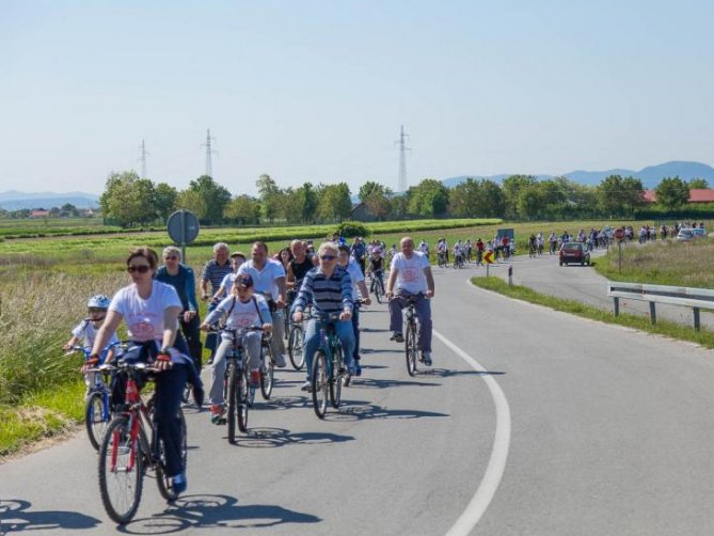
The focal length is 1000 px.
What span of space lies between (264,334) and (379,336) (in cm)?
989

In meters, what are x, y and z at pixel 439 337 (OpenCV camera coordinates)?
(1.63, 1.39, 19.88)

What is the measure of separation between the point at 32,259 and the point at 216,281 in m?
47.7

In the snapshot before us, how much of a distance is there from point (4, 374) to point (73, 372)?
147cm

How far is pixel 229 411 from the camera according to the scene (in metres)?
9.55

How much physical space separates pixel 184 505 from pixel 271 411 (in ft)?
14.0

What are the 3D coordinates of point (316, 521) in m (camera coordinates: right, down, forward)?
(-0.26, 1.65, 6.55)

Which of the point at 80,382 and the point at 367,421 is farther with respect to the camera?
the point at 80,382

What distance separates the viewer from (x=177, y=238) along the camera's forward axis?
62.5 feet

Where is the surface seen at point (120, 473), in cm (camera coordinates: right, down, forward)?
(-157, 136, 671)

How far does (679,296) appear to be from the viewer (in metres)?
20.8

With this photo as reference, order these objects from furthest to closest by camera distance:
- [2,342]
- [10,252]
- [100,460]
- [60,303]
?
[10,252] > [60,303] > [2,342] > [100,460]

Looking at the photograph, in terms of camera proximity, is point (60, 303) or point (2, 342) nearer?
point (2, 342)

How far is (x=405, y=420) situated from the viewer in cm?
1047

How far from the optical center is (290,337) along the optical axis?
15.7m

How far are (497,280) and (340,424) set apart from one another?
32.5 metres

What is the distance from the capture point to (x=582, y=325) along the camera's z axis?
879 inches

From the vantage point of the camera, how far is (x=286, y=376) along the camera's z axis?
586 inches

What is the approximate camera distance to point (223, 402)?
10.3m

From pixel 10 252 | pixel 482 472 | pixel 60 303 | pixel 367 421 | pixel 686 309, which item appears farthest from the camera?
pixel 10 252

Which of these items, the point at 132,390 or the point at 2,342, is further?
the point at 2,342

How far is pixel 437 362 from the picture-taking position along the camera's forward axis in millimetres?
15762

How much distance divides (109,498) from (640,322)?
17.1 metres
